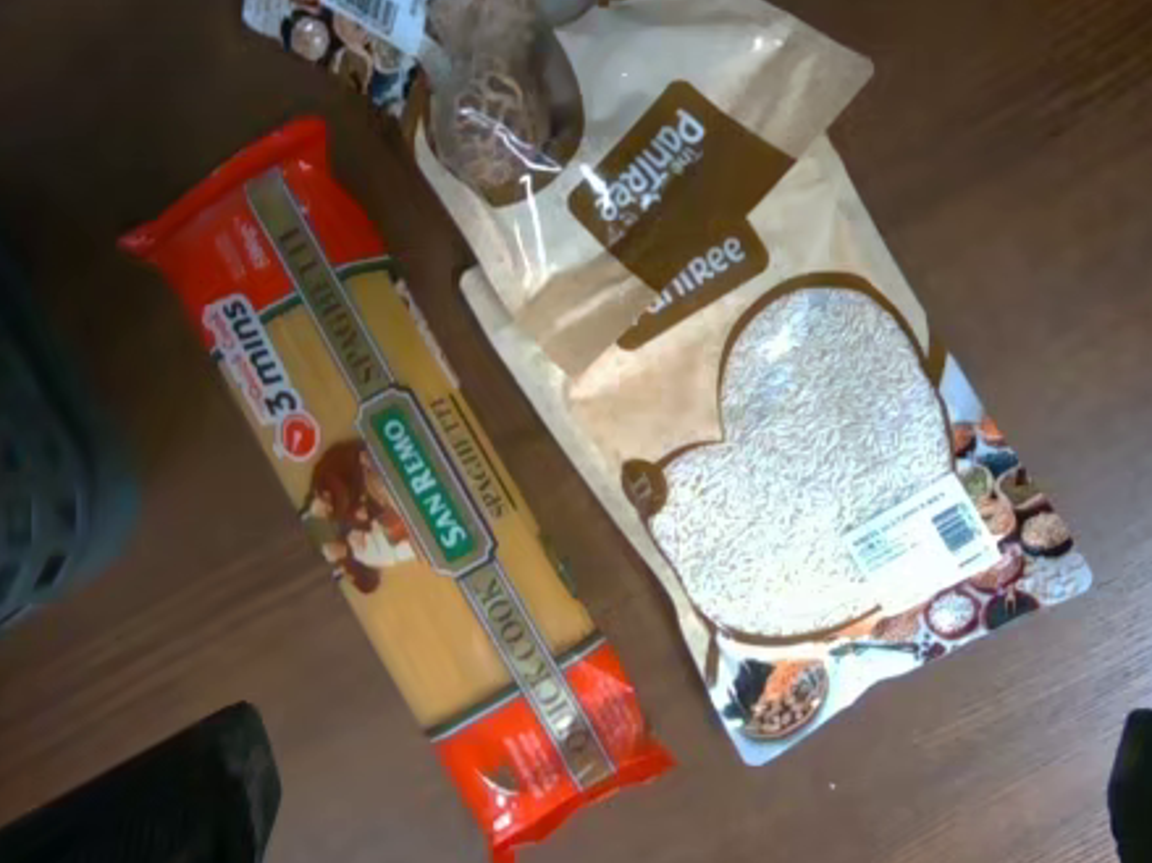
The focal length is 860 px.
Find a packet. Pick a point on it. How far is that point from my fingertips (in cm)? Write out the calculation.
Where the fingertips would meet: pixel (693, 751), depth ≈ 9.5 cm
Packet: pixel (263, 245), depth ≈ 34.2 cm
Forward = object depth - fingertip depth = 34.2 - 9.5 = 24.7 cm
Right of the fingertips ≈ -17.4 cm
Down from the fingertips ≈ -11.3 cm
Total distance = √(forward² + right² + down²) = √(24.7² + (-17.4)² + (-11.3)²) = 32.3 cm
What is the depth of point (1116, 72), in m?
0.331
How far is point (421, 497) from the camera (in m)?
0.340
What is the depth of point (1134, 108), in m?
0.331
